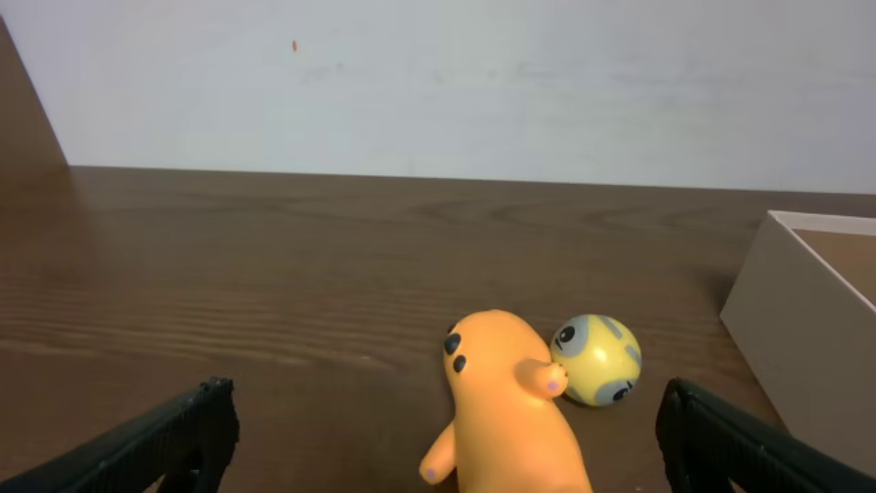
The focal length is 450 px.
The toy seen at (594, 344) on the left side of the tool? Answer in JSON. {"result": false}
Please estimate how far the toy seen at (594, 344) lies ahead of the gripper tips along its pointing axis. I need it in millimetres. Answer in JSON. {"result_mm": 155}
